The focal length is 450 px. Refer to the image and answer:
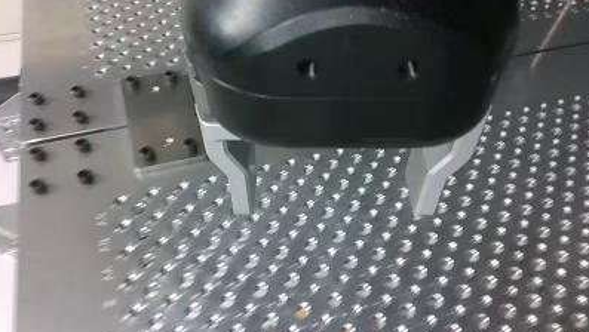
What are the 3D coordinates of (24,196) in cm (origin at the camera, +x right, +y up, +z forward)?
(-17.8, -2.0, 30.1)

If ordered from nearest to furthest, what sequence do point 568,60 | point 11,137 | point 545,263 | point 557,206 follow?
point 545,263 < point 557,206 < point 11,137 < point 568,60

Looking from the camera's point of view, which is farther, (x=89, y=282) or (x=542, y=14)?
(x=542, y=14)

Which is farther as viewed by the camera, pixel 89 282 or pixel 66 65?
pixel 66 65

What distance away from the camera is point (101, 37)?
0.416 m

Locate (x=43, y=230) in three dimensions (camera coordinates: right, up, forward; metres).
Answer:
(-0.157, -0.041, 0.286)

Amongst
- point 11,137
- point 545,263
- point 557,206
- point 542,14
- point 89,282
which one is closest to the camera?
point 89,282

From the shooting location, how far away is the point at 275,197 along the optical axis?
0.315 meters

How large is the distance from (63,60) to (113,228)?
18.5cm

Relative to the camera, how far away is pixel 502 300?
278 millimetres

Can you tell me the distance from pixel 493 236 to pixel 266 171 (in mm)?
166

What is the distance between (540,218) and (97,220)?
305 millimetres

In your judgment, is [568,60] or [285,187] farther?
[568,60]

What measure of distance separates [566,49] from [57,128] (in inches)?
18.92

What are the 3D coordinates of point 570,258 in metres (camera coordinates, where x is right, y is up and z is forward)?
(0.187, -0.063, 0.302)

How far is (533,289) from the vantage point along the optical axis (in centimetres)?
28.4

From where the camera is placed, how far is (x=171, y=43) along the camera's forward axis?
1.376 ft

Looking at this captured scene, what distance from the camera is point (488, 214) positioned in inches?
12.59

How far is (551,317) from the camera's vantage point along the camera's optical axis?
0.273 meters

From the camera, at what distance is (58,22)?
1.396 ft

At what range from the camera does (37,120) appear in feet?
1.113

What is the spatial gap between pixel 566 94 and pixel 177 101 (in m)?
0.348

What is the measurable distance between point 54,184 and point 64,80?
109mm
